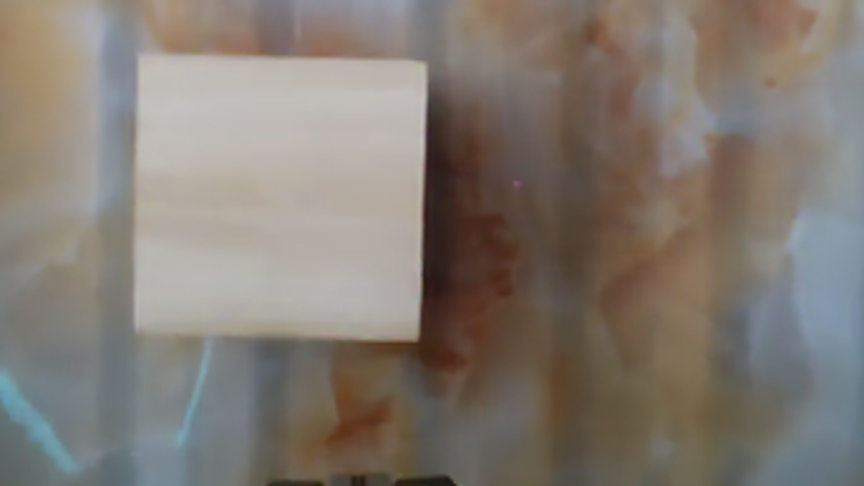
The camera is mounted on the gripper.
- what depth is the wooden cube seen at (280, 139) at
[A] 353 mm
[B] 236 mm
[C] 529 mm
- [B]
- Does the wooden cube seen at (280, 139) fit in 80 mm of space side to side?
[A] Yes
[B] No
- [A]
